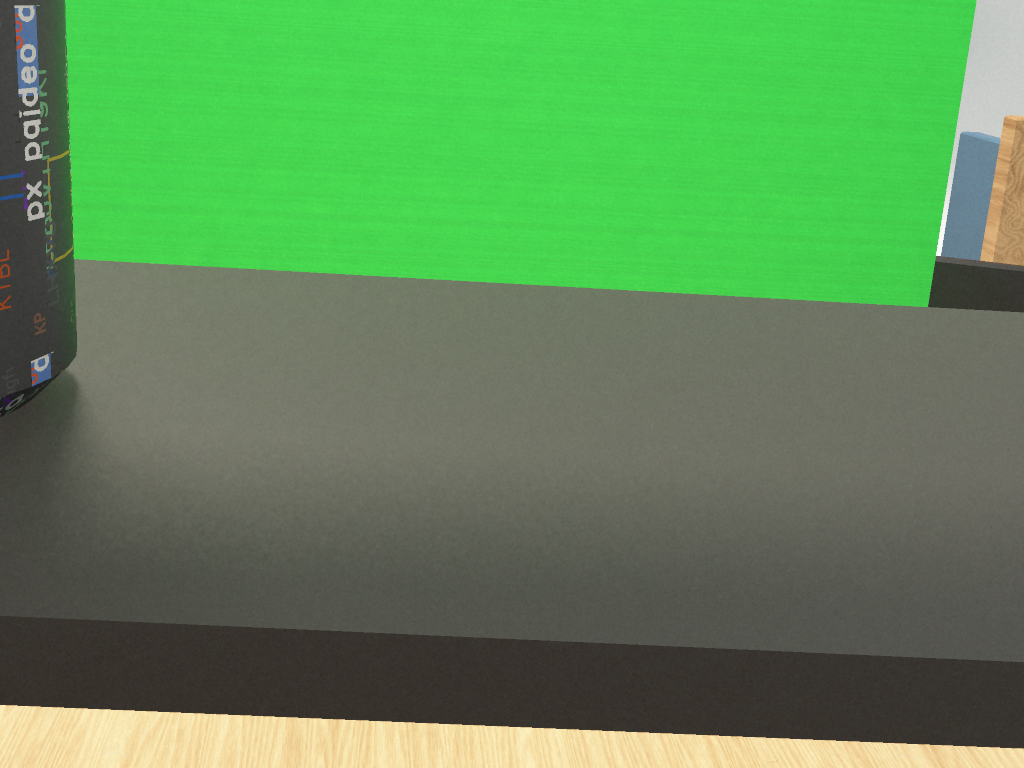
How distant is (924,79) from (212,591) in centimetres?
82.5

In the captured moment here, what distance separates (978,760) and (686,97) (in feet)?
1.488

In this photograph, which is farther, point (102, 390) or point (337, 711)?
point (102, 390)

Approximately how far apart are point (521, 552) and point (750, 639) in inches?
1.32

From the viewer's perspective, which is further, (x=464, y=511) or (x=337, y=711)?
(x=464, y=511)

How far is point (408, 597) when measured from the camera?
157 mm

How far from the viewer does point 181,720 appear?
63.0 cm

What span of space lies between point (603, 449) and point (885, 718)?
0.234 ft

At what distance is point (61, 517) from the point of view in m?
0.173

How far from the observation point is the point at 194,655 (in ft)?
0.488

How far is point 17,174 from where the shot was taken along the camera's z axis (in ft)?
0.638

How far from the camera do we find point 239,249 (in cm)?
87.7

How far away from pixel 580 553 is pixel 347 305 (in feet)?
0.439

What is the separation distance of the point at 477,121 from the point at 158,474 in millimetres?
702

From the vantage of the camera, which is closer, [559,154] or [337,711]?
[337,711]

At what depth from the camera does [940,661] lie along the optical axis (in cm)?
15.1

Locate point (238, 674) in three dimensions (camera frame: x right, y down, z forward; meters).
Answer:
(-0.031, 0.033, 0.149)

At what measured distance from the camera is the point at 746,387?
0.821ft

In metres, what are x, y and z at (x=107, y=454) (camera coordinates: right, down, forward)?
(-0.060, 0.010, 0.196)

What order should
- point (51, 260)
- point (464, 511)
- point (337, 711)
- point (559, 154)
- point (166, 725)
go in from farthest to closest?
point (559, 154), point (166, 725), point (51, 260), point (464, 511), point (337, 711)

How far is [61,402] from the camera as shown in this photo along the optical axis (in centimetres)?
21.7

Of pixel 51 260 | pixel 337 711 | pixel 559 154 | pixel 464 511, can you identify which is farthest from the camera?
pixel 559 154

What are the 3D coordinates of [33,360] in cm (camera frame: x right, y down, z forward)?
(-7.4, -0.4, 20.4)
